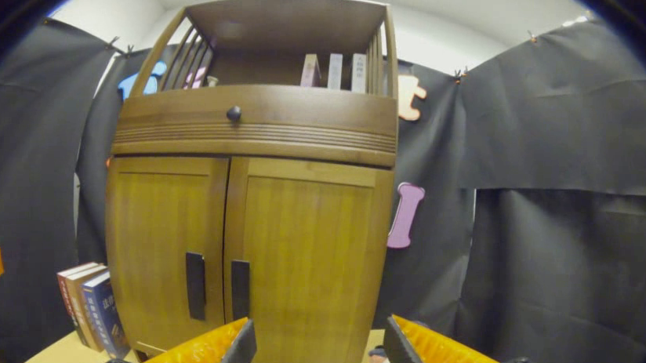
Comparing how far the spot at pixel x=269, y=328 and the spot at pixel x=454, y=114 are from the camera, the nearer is the spot at pixel x=269, y=328.
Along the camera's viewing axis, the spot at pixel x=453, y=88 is 1149 mm out.
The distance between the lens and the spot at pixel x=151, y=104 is 408 mm.
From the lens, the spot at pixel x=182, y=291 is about 386 mm away.
